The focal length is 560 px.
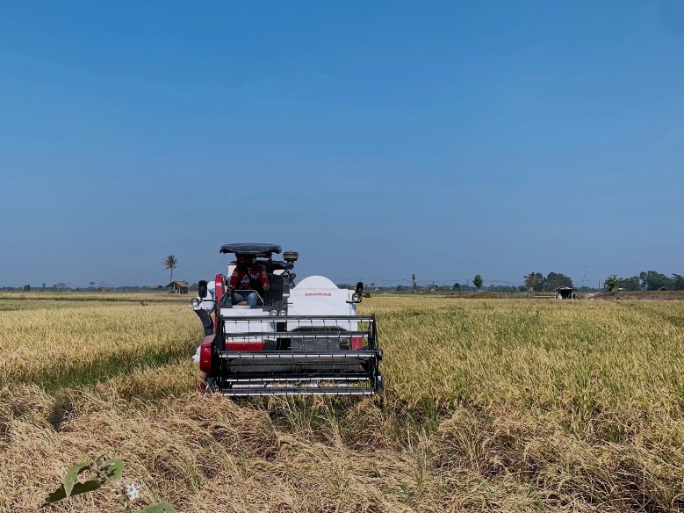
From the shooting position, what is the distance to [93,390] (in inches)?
273

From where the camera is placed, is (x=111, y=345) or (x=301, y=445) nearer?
(x=301, y=445)

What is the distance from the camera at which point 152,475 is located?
4.02 metres

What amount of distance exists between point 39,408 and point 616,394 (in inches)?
245

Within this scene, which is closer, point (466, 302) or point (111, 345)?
point (111, 345)

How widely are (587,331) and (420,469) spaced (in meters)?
9.94

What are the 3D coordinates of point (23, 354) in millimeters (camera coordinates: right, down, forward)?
(-5449, 1678, 9244)

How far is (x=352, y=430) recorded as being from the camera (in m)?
5.28

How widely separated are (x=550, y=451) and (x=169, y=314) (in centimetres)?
2054

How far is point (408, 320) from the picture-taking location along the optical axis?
62.1ft

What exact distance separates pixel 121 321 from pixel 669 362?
14.3 m

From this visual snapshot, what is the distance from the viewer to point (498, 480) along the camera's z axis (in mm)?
4103

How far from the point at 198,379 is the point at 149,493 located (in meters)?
3.93

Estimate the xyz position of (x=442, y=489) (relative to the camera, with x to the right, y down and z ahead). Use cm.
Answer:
(66, 155, 374)

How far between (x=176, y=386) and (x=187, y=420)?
2095mm

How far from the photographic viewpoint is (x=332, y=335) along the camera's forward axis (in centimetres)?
613

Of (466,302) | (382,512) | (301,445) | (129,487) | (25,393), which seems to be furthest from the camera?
(466,302)

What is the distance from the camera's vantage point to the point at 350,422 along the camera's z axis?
555 centimetres

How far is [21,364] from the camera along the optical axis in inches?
339

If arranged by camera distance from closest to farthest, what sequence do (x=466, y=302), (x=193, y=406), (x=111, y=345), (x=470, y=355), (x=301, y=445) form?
(x=301, y=445) → (x=193, y=406) → (x=470, y=355) → (x=111, y=345) → (x=466, y=302)

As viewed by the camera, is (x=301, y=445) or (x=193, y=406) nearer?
(x=301, y=445)

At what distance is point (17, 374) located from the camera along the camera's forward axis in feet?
26.9

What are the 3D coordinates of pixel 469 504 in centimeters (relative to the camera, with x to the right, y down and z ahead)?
(81, 159, 363)
